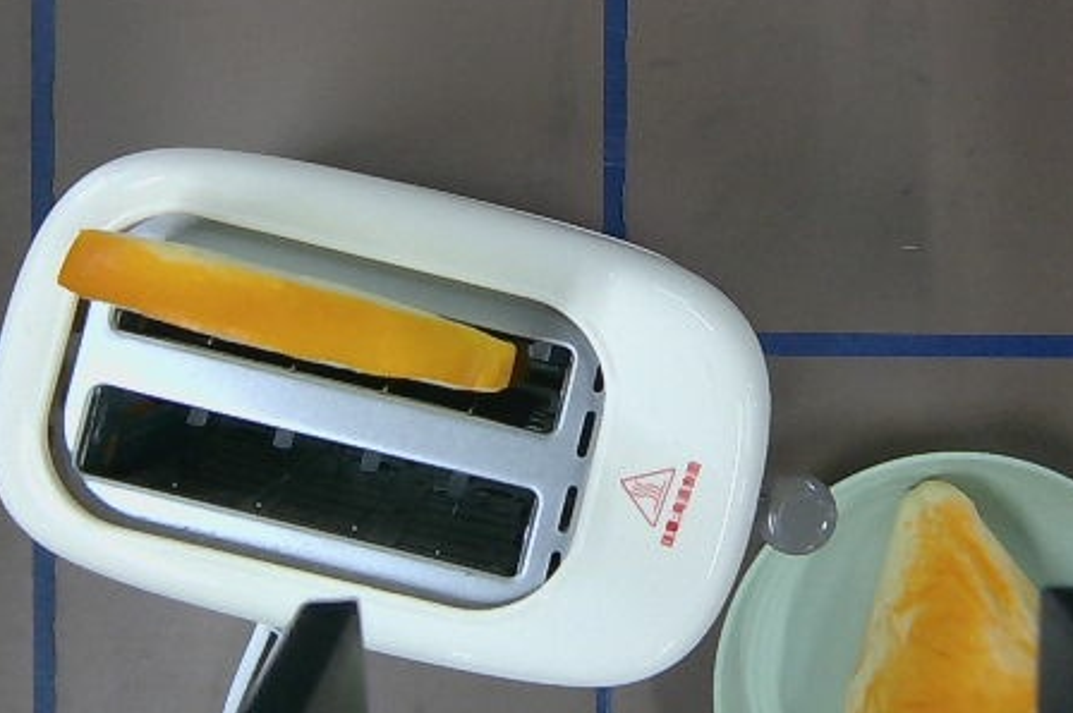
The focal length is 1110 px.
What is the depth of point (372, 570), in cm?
31.8
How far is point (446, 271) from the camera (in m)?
0.315
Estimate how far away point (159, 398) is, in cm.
33.9
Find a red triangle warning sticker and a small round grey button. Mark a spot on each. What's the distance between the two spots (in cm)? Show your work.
Red triangle warning sticker: at (655, 489), depth ≈ 31.3 cm
Small round grey button: at (796, 515), depth ≈ 33.5 cm
Difference in the image plane ≈ 4.5 cm
Depth difference = 33.5 - 31.3 = 2.2 cm
Total distance = √(difference in the image plane² + depth difference²) = √(4.5² + 2.2²) = 5.0 cm
